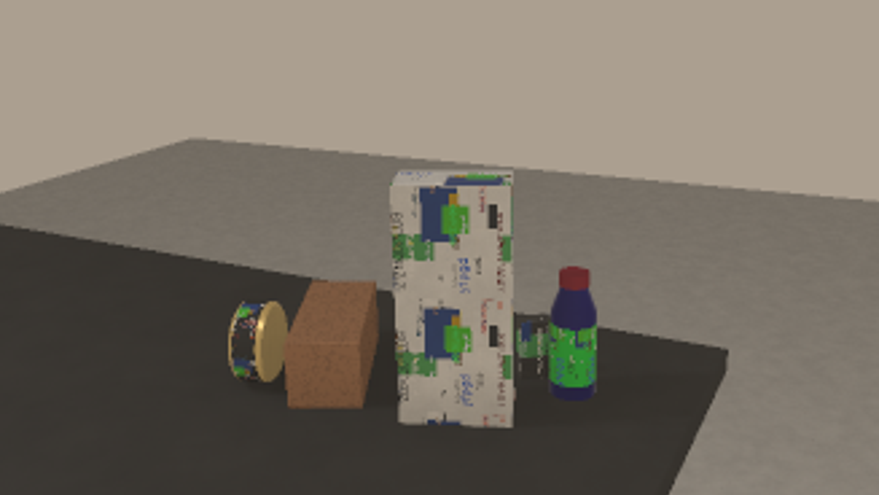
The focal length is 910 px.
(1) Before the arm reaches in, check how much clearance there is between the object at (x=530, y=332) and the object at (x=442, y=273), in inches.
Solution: Roughly 1.7 inches.
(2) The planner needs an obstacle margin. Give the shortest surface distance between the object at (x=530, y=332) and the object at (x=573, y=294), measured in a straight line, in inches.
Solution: Roughly 0.5 inches.
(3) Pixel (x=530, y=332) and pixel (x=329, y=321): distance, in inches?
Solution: Roughly 8.1 inches.
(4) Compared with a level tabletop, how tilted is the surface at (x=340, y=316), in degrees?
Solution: Roughly 0°.
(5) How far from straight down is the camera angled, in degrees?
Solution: Roughly 71°.
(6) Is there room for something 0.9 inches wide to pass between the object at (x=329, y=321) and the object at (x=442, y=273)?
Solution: Yes.
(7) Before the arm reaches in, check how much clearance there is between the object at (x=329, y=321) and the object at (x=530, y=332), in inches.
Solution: Roughly 6.1 inches.
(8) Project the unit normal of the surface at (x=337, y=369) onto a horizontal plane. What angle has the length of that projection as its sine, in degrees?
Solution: Roughly 90°.
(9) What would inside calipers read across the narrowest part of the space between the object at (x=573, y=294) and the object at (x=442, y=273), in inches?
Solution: Roughly 1.6 inches.
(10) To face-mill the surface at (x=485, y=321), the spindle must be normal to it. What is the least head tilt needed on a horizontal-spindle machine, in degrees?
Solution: Roughly 0°.
